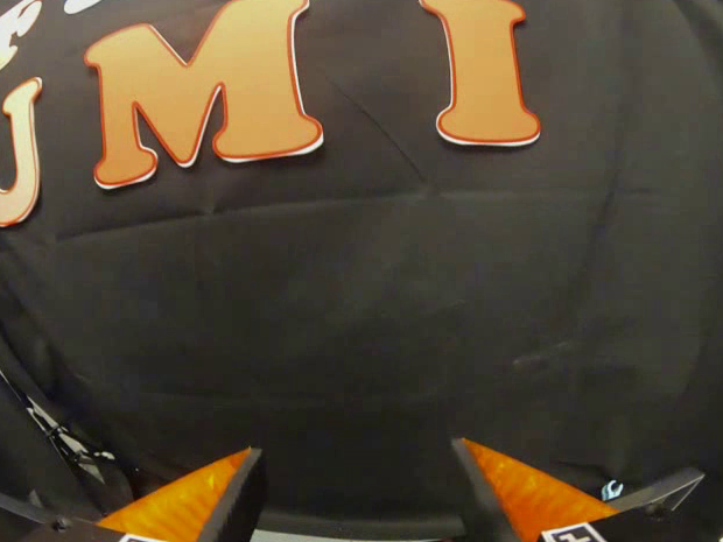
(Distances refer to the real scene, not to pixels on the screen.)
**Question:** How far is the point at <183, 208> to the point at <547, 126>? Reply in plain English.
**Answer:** 58.6 centimetres

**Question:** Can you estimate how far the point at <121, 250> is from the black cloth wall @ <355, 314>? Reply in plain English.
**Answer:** ~42.8 centimetres

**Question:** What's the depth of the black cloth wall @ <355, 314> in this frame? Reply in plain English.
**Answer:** Estimated at 60.5 centimetres.

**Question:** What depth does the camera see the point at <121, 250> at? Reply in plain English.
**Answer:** Roughly 55.7 centimetres.

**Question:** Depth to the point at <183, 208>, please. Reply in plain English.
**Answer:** 53.6 centimetres.

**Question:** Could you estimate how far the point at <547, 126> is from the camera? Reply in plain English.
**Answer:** About 49.2 centimetres.

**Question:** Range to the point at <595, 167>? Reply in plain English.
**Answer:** Roughly 50.9 centimetres from the viewpoint.

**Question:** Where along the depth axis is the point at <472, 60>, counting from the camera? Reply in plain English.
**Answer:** About 46.0 centimetres from the camera.

